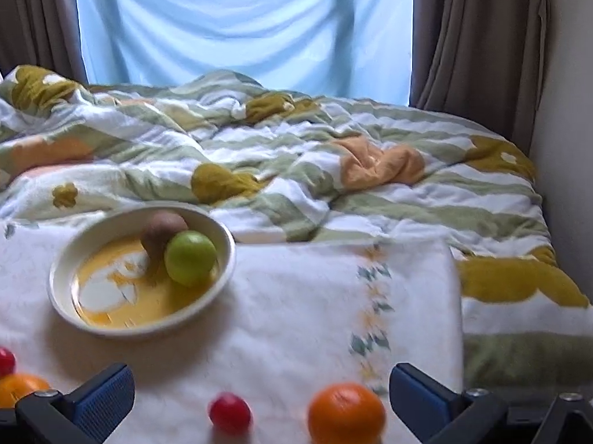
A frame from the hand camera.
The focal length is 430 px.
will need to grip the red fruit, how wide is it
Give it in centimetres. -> 3.5 centimetres
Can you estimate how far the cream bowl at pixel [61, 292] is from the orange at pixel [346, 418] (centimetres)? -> 29.9 centimetres
